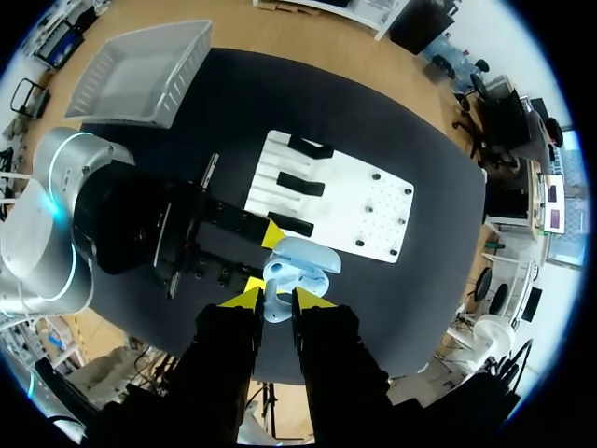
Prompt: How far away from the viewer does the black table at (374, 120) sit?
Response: approx. 32.4 centimetres

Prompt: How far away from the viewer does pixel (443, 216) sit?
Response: approx. 35.3 centimetres

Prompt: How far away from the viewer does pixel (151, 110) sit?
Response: approx. 27.8 centimetres

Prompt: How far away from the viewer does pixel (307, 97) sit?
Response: approx. 30.9 centimetres

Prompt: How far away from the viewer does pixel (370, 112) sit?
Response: approx. 32.2 centimetres

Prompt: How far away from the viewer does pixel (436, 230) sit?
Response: approx. 35.2 centimetres

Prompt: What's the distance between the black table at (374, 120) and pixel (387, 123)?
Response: approx. 3.2 centimetres

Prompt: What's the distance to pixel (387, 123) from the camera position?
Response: approx. 32.7 centimetres

